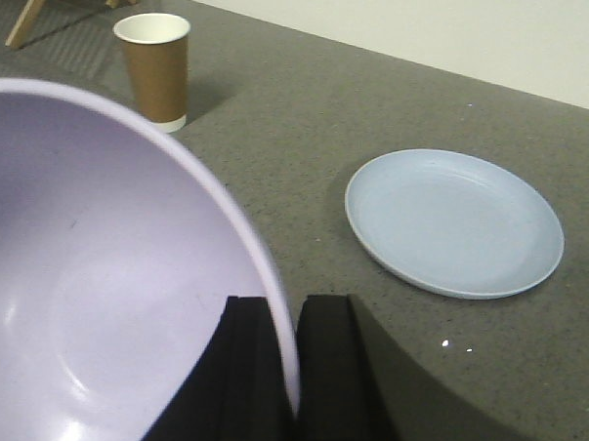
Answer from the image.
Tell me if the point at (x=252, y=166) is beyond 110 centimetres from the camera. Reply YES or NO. NO
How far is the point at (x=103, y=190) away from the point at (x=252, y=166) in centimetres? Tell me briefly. Measured point to point, the point at (x=103, y=190) and the point at (x=252, y=166) are 45.6 centimetres apart.
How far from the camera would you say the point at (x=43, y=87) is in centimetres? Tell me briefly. Relative to the camera, the point at (x=43, y=87) sits at a depth of 10.4 centimetres.
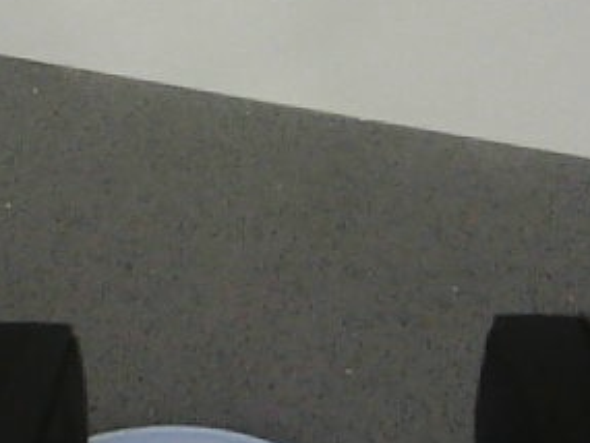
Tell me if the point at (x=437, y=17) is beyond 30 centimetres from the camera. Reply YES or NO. YES
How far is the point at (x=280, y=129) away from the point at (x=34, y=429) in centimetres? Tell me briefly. Measured point to point, the point at (x=280, y=129) and the point at (x=34, y=429) are 58.4 centimetres apart.
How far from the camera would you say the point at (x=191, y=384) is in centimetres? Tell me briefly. Relative to the camera, the point at (x=191, y=384) sits at a depth of 51.0 centimetres.
